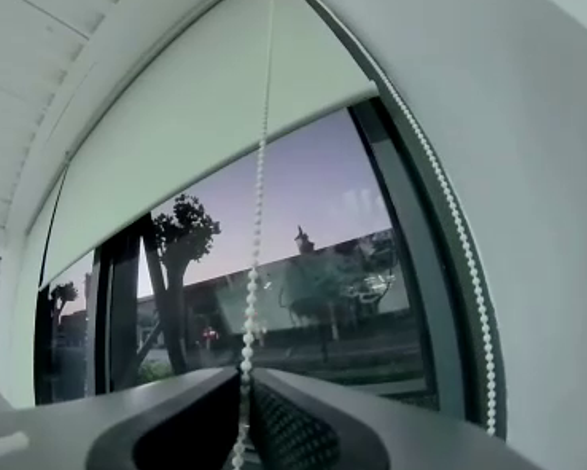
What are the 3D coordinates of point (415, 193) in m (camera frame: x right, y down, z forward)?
(0.167, -0.057, 0.319)

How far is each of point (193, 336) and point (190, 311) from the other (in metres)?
0.060

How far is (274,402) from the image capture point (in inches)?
3.17

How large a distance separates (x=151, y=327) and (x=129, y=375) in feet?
0.576

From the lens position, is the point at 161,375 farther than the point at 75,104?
No

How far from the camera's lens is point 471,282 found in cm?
24.0

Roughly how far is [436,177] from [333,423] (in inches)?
12.19

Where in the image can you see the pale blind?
(209, 120)

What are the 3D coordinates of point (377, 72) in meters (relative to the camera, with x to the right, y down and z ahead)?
(0.148, -0.268, 0.364)

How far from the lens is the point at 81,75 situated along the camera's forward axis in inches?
34.03

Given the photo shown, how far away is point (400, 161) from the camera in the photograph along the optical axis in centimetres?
34.1

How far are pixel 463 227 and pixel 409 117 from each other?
0.556ft

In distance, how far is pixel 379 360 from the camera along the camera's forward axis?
0.326m

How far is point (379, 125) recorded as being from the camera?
37.0cm

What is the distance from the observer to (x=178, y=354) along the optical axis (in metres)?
0.472

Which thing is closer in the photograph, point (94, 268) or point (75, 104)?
point (94, 268)

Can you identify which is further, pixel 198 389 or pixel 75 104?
pixel 75 104

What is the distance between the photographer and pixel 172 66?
2.398 ft
